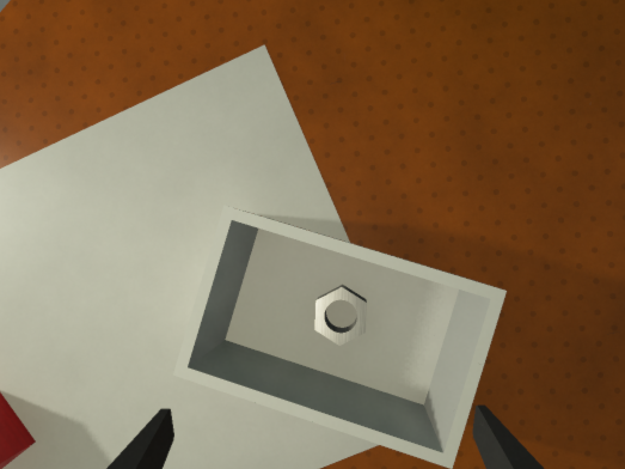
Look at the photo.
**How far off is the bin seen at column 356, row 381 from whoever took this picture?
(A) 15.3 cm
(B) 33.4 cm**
B

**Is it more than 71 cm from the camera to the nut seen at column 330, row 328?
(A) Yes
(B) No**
B

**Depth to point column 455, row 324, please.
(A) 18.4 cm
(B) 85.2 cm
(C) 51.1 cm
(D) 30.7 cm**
D

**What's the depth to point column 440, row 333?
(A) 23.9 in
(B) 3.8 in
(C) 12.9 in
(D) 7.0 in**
C

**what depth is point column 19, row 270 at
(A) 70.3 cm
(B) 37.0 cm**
B

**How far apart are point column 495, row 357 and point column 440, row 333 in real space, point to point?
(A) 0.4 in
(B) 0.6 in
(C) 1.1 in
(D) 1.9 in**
D

